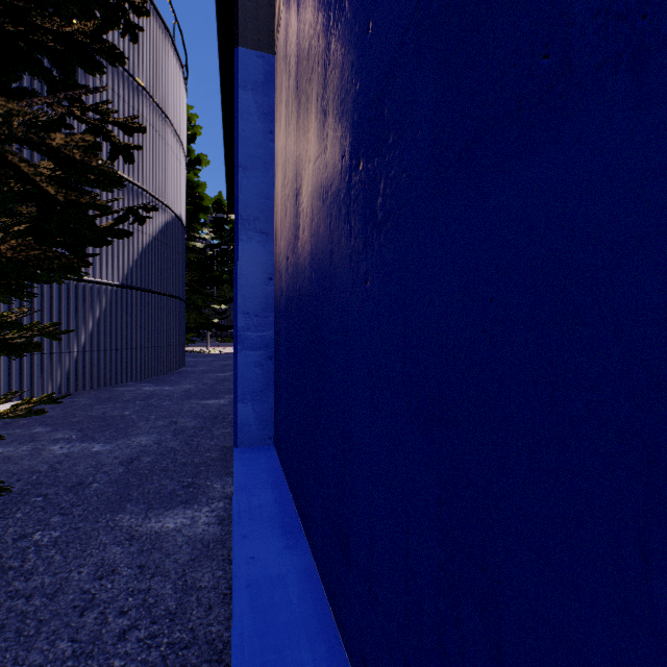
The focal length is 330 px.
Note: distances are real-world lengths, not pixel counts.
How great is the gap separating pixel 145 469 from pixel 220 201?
38.3 meters

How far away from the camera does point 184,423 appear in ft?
17.9

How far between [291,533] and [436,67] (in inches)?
107

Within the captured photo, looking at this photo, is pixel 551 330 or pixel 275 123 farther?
pixel 275 123

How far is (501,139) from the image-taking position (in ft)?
2.11

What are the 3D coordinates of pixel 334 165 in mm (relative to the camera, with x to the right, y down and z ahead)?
(3, -875, 1734)

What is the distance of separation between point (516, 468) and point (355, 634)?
1.31m

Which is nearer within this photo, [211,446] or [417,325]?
[417,325]

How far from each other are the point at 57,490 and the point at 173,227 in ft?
36.6

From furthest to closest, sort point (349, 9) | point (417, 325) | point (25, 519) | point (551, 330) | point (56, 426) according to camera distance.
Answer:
1. point (56, 426)
2. point (25, 519)
3. point (349, 9)
4. point (417, 325)
5. point (551, 330)

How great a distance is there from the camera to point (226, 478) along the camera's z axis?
11.2ft

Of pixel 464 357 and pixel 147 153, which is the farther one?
pixel 147 153

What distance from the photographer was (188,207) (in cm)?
1894

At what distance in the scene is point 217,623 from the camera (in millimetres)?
1731

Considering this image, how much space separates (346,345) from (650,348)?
1.17 metres

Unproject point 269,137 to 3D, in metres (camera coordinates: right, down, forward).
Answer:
(-0.82, -2.53, 4.29)

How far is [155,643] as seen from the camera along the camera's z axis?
5.32 feet

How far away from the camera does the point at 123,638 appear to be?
165 centimetres

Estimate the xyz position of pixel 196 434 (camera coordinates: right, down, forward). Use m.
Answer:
(-2.02, 1.48, 4.91)

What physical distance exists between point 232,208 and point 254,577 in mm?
24547

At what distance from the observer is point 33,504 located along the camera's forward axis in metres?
2.90

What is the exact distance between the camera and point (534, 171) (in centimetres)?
57

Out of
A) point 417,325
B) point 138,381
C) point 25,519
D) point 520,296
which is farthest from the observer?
point 138,381
